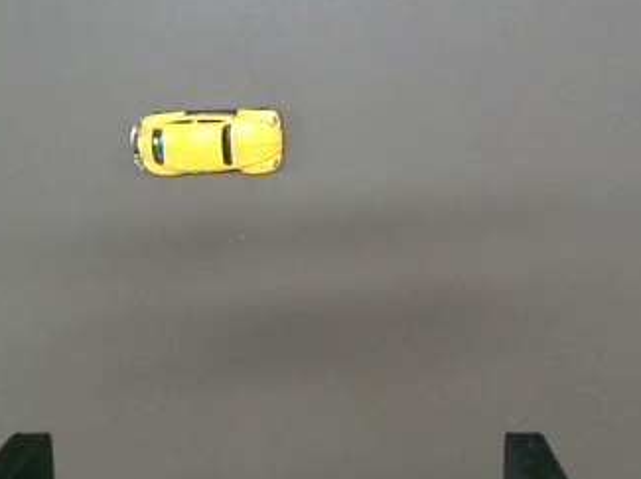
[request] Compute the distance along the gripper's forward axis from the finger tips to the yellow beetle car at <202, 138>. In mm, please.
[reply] 380 mm along the approach axis.
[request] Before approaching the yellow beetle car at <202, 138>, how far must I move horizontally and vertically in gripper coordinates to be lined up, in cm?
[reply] Move 8.0 cm to the left and 4.1 cm up.
